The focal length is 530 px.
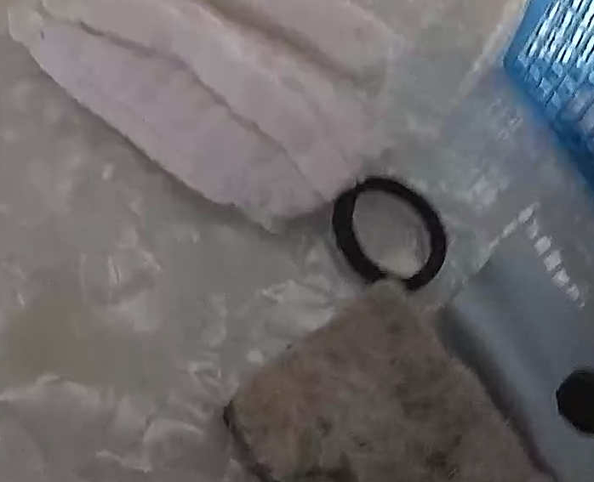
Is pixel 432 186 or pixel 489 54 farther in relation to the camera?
pixel 489 54

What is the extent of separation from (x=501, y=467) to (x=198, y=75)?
0.171 m

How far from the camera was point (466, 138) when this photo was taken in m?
0.253

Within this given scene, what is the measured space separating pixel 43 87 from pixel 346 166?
0.126 meters

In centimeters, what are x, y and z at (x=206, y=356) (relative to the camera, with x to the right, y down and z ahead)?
(-2.7, 3.4, 15.0)

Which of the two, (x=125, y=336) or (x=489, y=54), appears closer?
(x=125, y=336)

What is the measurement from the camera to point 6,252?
0.491 feet

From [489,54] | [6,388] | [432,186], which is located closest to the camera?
[6,388]

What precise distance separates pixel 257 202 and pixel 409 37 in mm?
184

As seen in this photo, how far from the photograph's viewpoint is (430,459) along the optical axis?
5.60 inches

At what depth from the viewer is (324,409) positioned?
142mm

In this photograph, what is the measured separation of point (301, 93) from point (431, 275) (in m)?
0.081

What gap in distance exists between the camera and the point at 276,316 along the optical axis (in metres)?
0.165

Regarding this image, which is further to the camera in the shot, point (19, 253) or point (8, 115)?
point (8, 115)

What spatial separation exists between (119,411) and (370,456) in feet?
0.238

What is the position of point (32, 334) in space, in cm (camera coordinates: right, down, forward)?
(-7.7, 2.5, 13.7)

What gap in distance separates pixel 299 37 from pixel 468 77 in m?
0.116

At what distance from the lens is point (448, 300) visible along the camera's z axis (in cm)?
18.9

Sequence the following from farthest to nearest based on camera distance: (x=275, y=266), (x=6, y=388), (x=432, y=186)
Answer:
(x=432, y=186) > (x=275, y=266) > (x=6, y=388)

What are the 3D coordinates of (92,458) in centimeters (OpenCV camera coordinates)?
(-5.5, 5.8, 12.4)

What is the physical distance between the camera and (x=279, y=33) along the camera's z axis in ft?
0.764

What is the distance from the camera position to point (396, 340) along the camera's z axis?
0.523 ft

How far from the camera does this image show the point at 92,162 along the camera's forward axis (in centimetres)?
17.8
